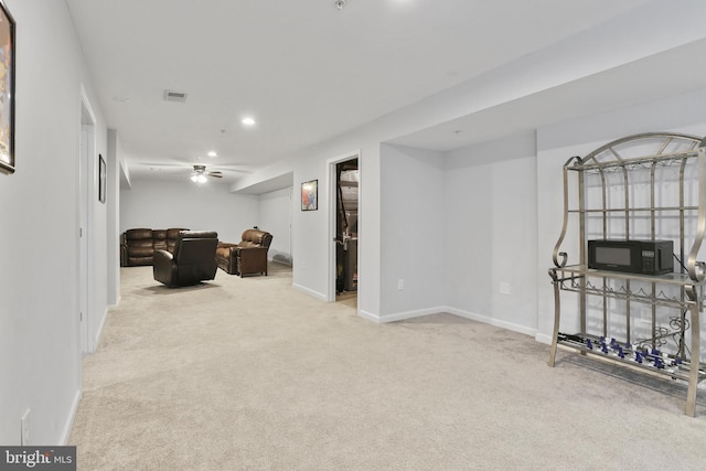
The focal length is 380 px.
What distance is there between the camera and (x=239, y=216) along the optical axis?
1169cm

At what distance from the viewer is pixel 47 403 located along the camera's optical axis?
1599mm

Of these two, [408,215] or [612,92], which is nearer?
[612,92]

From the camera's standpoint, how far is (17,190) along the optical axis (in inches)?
49.7

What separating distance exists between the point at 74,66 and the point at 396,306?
351 centimetres

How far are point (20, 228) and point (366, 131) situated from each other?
11.8ft

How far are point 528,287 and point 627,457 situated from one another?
215cm

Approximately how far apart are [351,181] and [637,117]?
3788 mm

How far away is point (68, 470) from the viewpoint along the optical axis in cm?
154

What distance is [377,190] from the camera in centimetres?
421

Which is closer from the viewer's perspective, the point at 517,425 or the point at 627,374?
the point at 517,425

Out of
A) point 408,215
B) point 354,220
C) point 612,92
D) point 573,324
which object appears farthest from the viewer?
point 354,220

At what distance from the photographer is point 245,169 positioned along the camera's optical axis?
827 centimetres

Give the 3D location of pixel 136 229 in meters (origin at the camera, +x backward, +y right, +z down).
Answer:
(-9.55, -5.48, -0.14)

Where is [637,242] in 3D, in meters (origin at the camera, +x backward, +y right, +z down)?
(-2.53, 1.90, 0.04)

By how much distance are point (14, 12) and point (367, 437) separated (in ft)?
7.32

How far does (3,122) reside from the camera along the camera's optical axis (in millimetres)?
1105

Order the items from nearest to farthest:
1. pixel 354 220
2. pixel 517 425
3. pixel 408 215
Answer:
pixel 517 425 < pixel 408 215 < pixel 354 220

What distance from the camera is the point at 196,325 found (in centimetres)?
402

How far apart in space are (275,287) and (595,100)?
515 centimetres

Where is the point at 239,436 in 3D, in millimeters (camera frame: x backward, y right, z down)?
(-1942, -581, 1032)

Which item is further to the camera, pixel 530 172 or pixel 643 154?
pixel 530 172

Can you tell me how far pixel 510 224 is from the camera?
397cm
